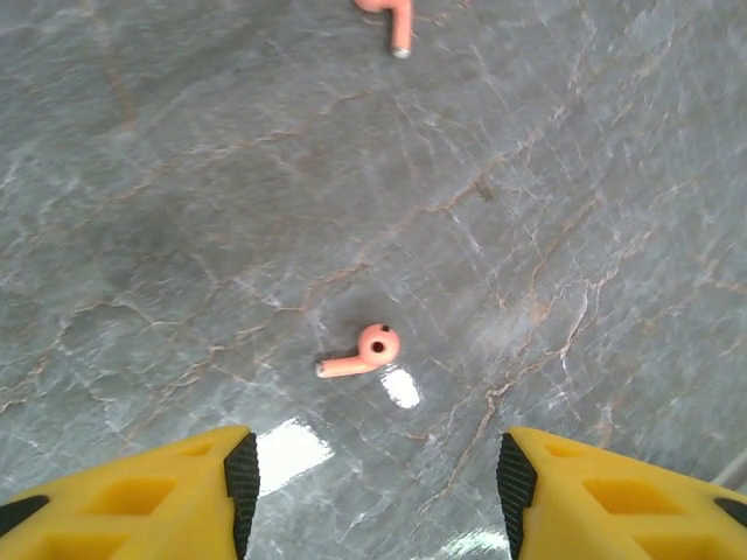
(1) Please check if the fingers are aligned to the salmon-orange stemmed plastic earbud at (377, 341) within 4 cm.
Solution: yes
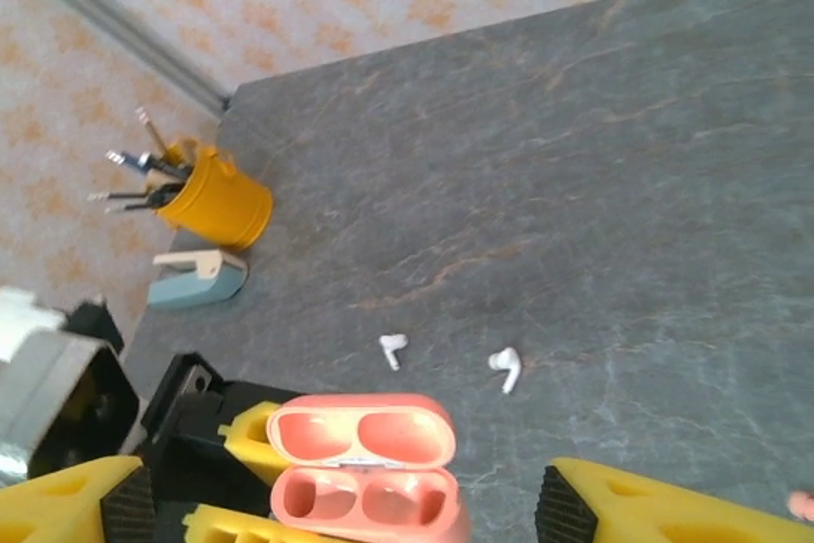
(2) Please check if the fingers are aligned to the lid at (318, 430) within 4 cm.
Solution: no
